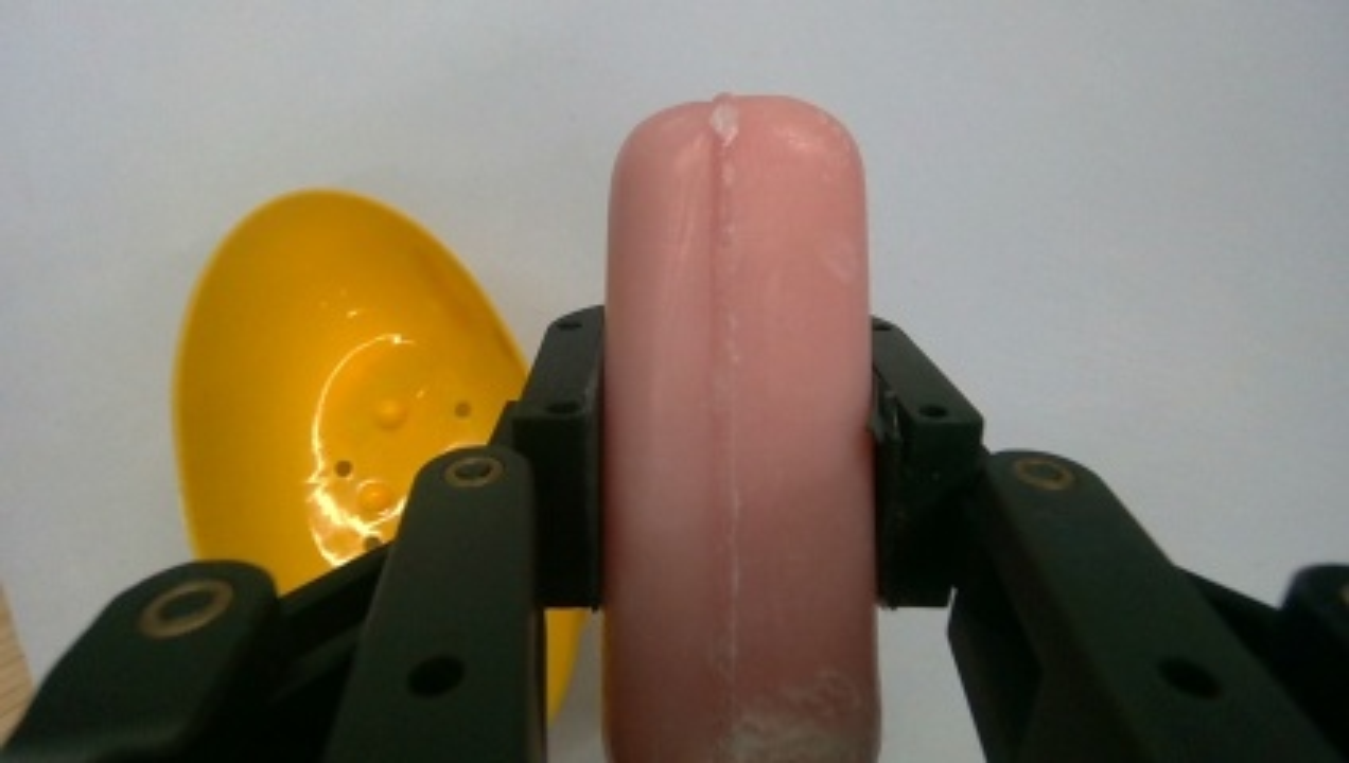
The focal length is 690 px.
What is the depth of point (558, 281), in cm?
20.9
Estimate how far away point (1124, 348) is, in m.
0.223
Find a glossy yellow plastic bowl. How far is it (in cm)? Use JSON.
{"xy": [342, 430], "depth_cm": 16.6}
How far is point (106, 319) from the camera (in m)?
0.193
